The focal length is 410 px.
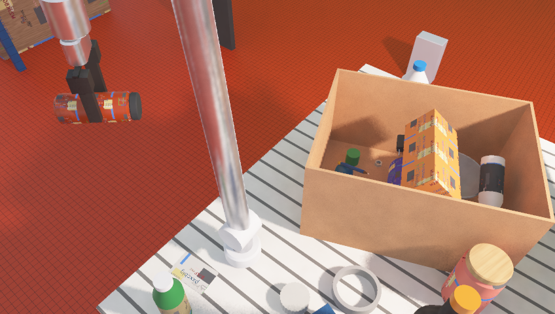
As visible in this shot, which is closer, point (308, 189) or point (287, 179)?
point (308, 189)

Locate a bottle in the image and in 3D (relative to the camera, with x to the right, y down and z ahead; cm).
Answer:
(169, 295), at (-17.4, 22.3, 66.2)

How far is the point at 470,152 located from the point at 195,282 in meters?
0.68

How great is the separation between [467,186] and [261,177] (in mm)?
455

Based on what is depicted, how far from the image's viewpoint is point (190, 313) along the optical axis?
0.74 meters

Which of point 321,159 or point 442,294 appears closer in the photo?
point 442,294

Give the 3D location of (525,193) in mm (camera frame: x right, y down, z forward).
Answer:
(456, 67, 756)

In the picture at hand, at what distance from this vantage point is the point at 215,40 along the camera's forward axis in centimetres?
48.8

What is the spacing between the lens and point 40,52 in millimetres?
2522

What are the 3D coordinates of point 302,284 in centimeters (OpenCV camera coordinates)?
(4.6, 24.2, 77.5)

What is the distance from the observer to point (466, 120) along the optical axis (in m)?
0.90

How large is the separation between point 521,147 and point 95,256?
4.858 feet

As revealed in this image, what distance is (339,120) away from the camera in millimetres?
1006

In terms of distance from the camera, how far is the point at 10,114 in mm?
2143

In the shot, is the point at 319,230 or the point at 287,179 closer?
the point at 319,230

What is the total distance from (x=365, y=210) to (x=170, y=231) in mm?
1116

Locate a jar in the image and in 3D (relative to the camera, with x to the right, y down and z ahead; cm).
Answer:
[480,273], at (32.8, 18.7, 66.1)

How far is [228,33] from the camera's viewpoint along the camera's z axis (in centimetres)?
245.0

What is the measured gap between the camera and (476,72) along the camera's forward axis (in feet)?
7.84
